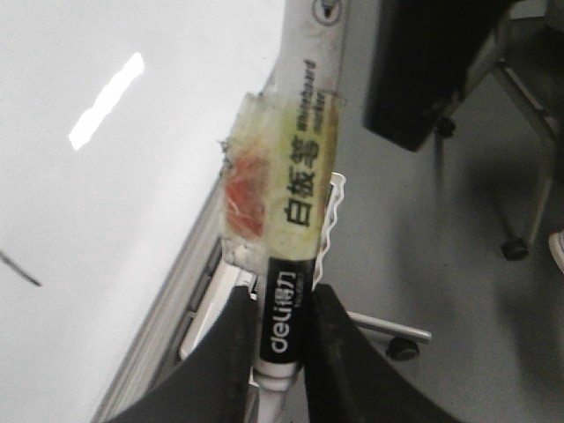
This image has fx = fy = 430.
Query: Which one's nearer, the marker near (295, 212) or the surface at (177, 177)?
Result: marker near (295, 212)
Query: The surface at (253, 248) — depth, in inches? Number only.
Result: 4.1
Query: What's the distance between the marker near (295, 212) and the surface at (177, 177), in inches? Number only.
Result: 7.3
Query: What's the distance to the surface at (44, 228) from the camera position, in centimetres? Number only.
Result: 20.8
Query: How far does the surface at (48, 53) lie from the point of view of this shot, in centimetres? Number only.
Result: 23.2
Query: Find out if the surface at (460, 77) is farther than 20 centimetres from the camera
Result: No.
